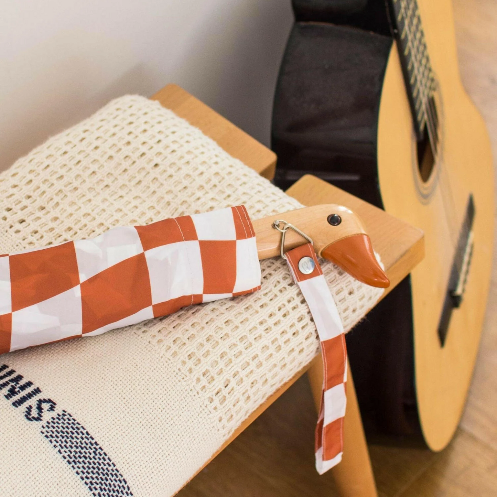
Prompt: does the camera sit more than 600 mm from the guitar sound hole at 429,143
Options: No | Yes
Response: Yes

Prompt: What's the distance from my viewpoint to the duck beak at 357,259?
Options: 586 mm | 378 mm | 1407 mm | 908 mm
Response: 586 mm

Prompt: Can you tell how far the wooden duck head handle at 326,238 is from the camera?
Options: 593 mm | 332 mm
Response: 593 mm

